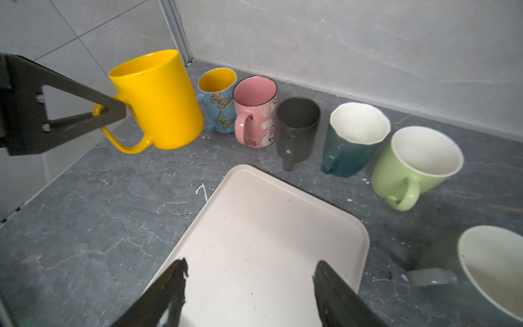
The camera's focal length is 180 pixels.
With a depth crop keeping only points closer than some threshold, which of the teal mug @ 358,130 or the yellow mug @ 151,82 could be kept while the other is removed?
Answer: the yellow mug
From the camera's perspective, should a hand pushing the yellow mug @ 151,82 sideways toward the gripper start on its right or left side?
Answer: left
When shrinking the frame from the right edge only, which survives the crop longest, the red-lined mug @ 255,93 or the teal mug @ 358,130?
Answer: the red-lined mug
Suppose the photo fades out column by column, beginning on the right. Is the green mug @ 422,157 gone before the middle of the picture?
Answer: yes
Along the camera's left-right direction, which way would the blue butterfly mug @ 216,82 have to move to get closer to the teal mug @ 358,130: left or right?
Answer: right
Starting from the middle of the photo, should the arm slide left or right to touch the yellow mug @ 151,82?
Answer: left
